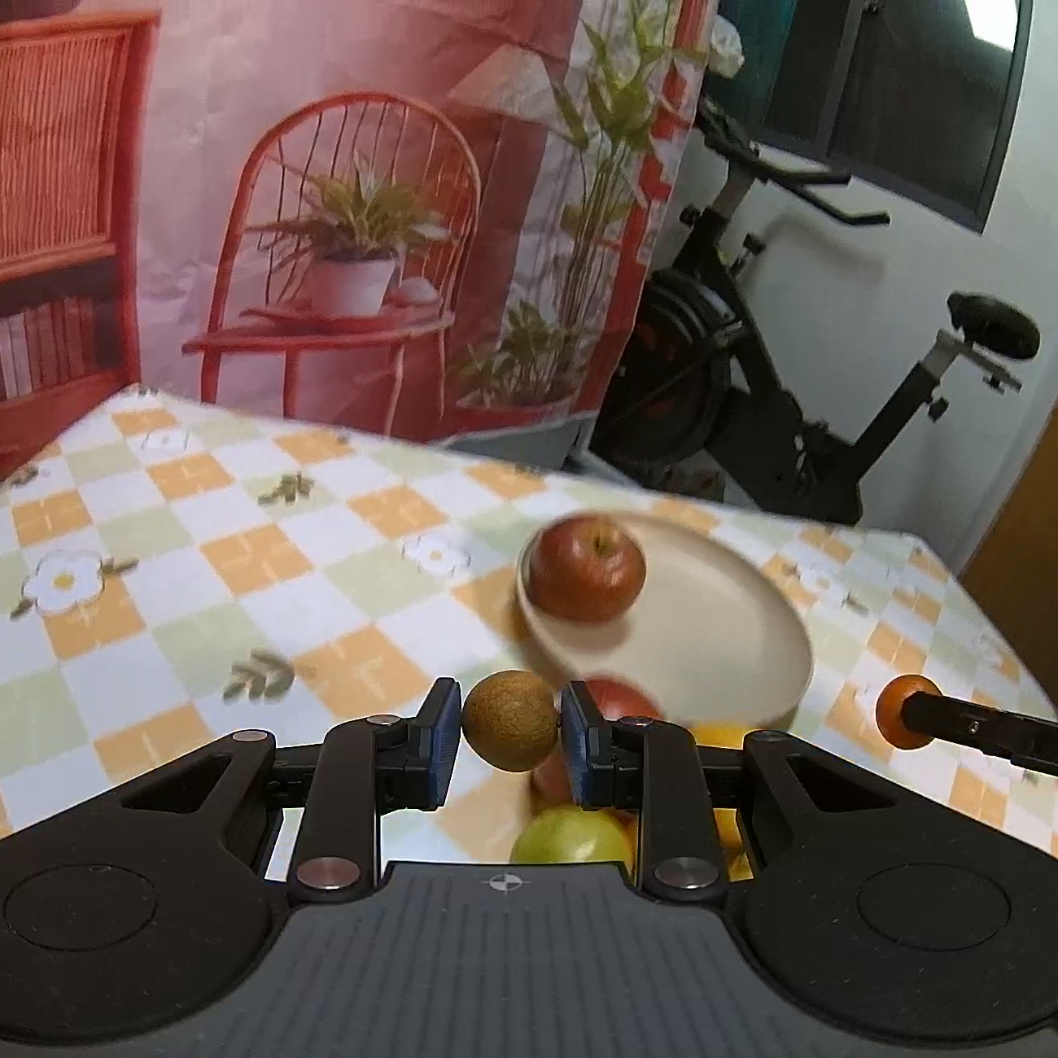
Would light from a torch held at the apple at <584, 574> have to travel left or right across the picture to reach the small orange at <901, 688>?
Right.
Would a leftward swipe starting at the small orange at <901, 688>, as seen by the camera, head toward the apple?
Yes.
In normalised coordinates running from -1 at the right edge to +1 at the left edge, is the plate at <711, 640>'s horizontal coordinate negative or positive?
Negative.
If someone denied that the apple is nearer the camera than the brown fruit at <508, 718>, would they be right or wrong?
Right.
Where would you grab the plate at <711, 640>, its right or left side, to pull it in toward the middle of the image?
Left.
